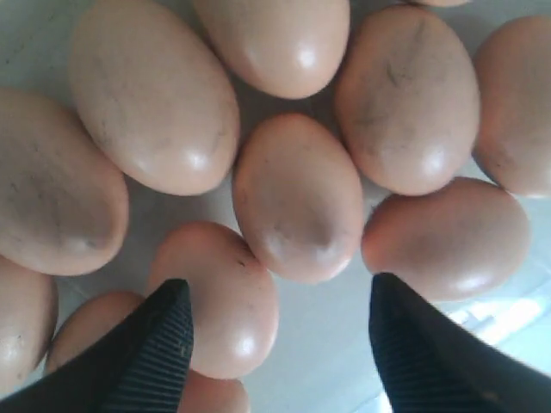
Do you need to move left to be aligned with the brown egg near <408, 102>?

no

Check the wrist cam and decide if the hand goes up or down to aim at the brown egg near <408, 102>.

up

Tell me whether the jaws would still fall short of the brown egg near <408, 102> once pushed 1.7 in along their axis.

no

